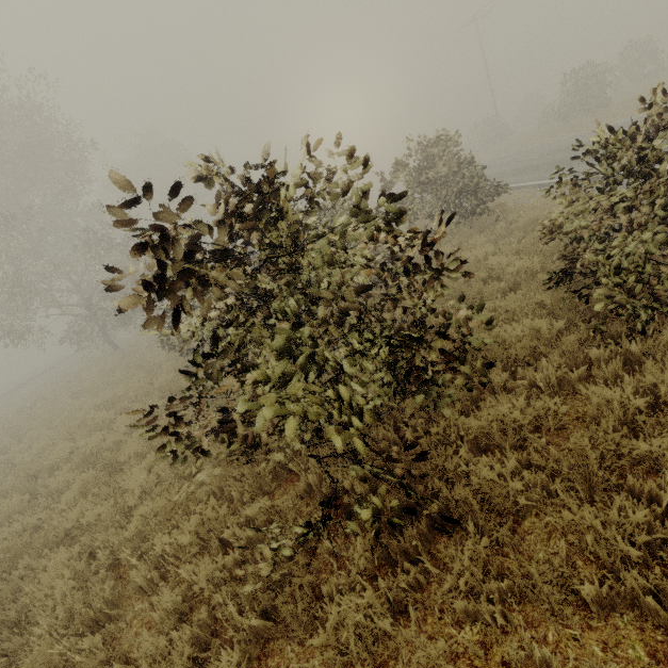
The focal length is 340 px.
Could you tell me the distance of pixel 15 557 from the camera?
575cm

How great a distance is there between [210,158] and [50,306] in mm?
26089

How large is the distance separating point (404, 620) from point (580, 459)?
2012mm

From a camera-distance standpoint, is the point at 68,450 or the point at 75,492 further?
the point at 68,450

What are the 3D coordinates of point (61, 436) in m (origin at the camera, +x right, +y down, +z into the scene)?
(-9.25, 3.46, 11.58)

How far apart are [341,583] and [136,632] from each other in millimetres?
2697

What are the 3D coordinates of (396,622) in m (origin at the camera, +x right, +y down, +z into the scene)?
(0.50, 2.27, 2.71)

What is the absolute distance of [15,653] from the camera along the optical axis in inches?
162

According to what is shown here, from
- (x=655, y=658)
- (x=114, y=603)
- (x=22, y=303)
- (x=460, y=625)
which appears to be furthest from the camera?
(x=22, y=303)

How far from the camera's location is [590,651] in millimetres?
2167

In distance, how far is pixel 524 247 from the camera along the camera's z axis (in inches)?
278

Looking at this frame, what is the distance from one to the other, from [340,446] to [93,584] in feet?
15.9

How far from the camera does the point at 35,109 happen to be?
19424 millimetres

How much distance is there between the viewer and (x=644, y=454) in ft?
9.68

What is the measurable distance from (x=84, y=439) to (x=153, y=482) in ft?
19.3

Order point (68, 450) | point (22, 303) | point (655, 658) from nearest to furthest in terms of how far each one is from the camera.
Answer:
point (655, 658), point (68, 450), point (22, 303)

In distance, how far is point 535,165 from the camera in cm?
1605

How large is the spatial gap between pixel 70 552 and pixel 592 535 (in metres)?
7.10

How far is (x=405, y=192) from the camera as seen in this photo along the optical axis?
2505 mm

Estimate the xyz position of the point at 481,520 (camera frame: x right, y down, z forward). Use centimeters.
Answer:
(128, 163, 299)

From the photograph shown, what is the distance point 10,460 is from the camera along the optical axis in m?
11.5

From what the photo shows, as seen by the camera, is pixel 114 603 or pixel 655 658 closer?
pixel 655 658

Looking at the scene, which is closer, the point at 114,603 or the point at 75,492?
the point at 114,603
